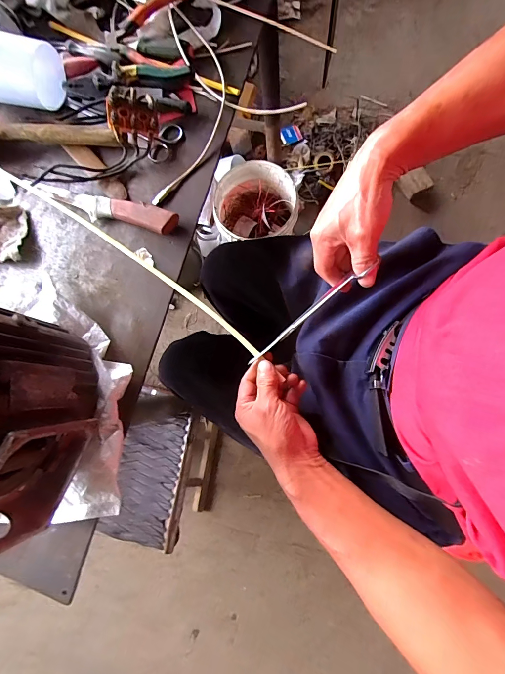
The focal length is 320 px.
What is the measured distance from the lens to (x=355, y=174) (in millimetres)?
312

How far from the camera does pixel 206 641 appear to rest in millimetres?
899

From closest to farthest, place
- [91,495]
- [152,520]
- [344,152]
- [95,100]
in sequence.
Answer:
[91,495] < [95,100] < [152,520] < [344,152]

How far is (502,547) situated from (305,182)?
1082 millimetres

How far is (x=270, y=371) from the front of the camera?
37.7 cm

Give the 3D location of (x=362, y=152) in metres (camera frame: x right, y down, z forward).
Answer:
(0.106, -0.177, 0.308)

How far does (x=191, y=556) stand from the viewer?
0.944m

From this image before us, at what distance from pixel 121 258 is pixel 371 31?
146.4 centimetres

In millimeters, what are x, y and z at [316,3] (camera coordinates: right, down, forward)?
(255, -1316, 1266)

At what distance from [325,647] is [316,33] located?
6.766 ft

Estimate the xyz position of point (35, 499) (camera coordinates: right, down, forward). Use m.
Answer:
(-0.216, 0.162, 0.320)

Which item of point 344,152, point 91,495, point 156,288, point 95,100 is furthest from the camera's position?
point 344,152

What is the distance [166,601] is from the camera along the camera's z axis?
925 mm

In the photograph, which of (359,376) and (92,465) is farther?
(359,376)

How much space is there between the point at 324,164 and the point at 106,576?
145.1 centimetres

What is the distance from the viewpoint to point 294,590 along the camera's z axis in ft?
2.987

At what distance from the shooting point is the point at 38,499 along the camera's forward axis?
12.68 inches

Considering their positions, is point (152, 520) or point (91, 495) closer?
point (91, 495)

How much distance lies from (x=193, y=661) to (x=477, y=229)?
5.124ft

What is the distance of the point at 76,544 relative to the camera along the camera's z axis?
14.64 inches

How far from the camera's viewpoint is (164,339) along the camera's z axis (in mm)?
1093

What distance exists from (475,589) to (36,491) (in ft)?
1.383

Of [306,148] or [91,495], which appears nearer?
[91,495]
